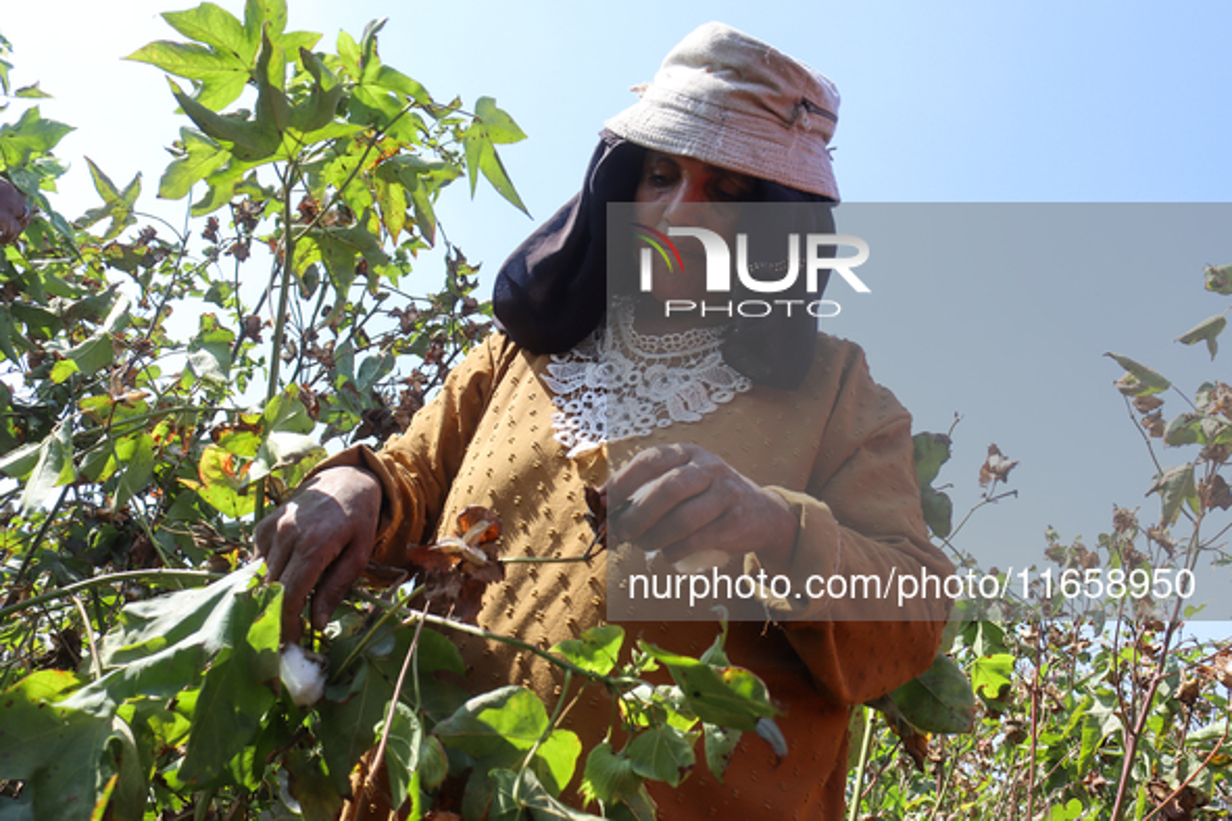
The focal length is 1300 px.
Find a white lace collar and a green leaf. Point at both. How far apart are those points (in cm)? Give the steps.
White lace collar: at (636, 382), depth ≈ 149.0 cm
Green leaf: at (236, 686), depth ≈ 100.2 cm
Offset in the image plane ≈ 40.1 cm
Depth offset = 149.0 − 100.2 = 48.8 cm
Straight-line distance = √(offset in the image plane² + depth offset²) = √(40.1² + 48.8²) = 63.2 cm
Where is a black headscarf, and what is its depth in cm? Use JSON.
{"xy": [580, 288], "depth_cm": 152.3}
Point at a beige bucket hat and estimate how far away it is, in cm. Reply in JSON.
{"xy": [738, 109], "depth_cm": 142.5}
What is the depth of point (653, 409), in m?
1.454
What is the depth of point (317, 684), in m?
1.075
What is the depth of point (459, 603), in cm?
105.0
